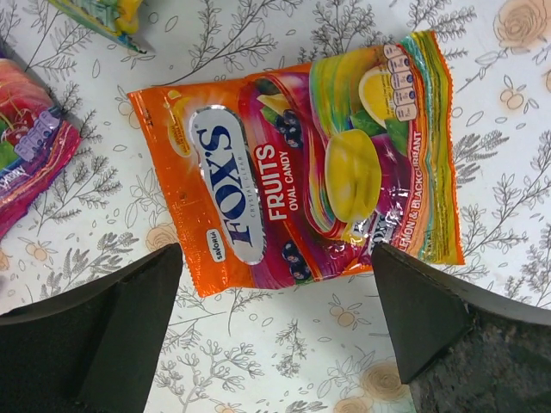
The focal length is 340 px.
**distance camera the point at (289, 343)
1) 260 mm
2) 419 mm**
1) 260 mm

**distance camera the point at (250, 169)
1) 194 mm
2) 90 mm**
1) 194 mm

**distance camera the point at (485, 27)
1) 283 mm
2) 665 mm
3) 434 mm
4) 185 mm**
4) 185 mm

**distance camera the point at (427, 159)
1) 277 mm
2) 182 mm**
2) 182 mm

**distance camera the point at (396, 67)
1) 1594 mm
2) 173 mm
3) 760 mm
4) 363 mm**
2) 173 mm

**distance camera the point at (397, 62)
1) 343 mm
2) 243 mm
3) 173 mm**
3) 173 mm

